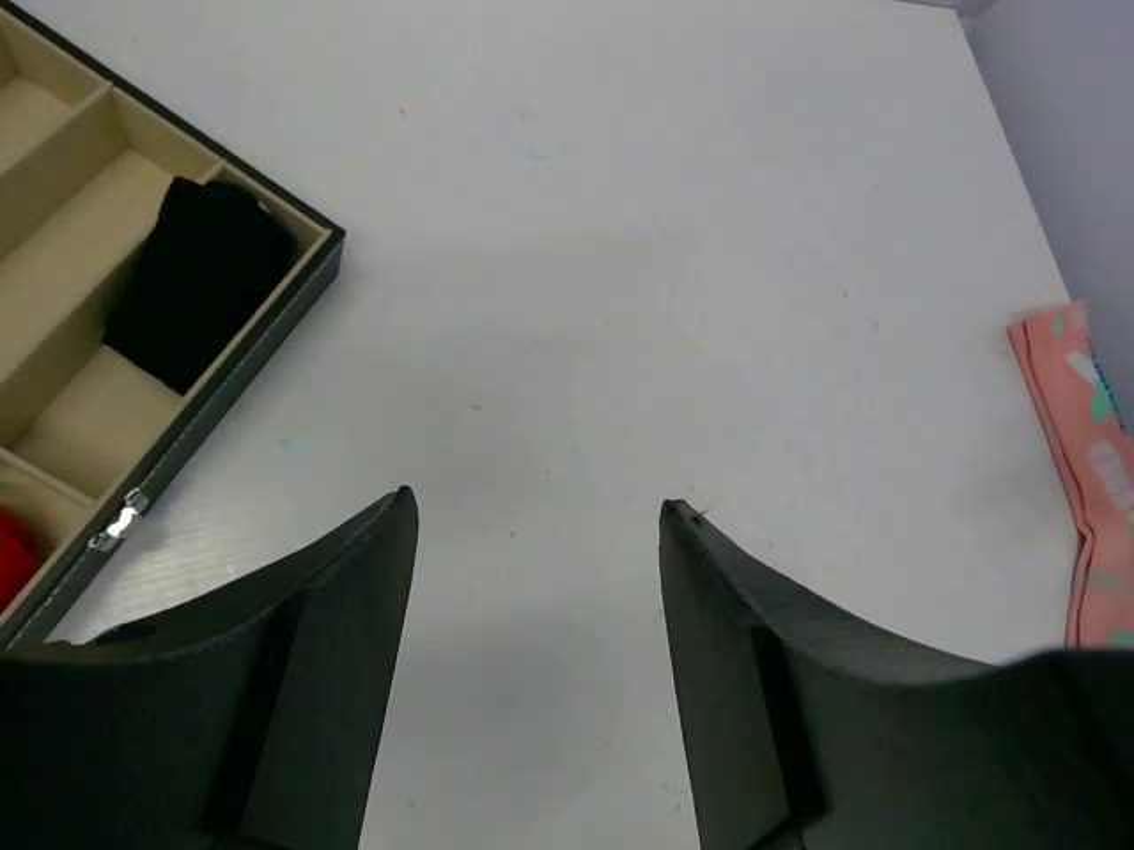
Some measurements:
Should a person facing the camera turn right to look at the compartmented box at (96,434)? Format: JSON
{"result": "yes"}

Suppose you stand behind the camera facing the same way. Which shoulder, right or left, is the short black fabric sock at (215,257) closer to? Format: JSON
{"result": "left"}

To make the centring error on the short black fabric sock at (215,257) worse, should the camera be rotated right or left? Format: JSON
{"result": "right"}

